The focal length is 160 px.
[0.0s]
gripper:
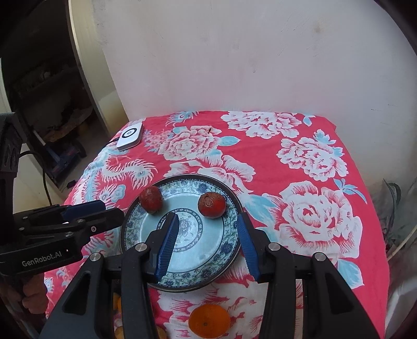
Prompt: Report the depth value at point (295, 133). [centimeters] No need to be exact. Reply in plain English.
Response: It's roughly 27 centimetres from the lens.

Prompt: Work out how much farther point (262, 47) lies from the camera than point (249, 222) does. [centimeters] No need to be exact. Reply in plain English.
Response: Something like 13 centimetres.

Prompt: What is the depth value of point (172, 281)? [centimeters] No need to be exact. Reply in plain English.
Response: About 13 centimetres from the camera.

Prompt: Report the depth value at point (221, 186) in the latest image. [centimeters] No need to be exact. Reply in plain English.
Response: Close to 19 centimetres.

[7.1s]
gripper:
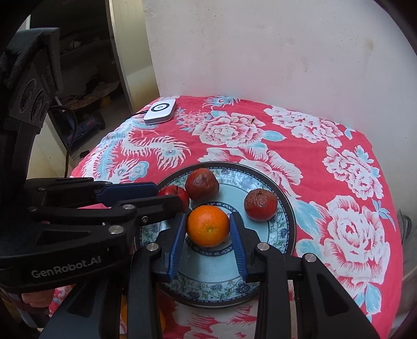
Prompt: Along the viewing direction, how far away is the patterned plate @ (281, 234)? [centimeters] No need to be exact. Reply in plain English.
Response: 12 centimetres.

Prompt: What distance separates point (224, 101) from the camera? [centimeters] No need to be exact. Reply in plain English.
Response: Maybe 33 centimetres.

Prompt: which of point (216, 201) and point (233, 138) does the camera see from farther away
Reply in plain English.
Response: Point (233, 138) is further away.

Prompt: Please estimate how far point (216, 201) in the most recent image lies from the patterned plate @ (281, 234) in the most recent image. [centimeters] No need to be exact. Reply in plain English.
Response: That's roughly 7 centimetres.

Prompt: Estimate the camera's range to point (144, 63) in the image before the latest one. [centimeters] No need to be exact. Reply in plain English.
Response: It's 30 centimetres away.

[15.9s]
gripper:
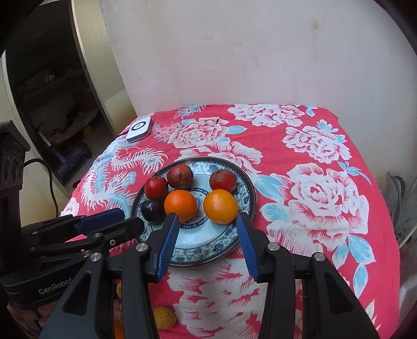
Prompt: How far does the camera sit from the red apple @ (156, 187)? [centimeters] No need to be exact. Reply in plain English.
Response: The red apple @ (156, 187) sits about 18 centimetres away.

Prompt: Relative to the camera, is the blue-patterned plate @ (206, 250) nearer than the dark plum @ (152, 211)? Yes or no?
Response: yes

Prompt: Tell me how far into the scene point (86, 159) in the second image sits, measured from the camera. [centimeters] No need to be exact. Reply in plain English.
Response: Depth: 25 centimetres.

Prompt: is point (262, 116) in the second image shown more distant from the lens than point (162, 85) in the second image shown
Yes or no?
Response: no

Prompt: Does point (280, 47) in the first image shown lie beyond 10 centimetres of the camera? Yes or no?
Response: yes

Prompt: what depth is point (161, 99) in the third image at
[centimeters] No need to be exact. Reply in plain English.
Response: Point (161, 99) in the third image sits about 40 centimetres away.

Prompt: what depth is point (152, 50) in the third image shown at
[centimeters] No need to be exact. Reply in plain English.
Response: 30 centimetres, roughly.

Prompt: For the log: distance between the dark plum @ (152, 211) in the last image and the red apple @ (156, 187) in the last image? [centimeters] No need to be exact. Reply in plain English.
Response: 3 centimetres or so.

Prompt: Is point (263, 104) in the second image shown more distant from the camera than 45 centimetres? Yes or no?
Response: no

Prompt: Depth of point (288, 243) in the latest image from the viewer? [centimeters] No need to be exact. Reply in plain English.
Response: 13 centimetres or so.

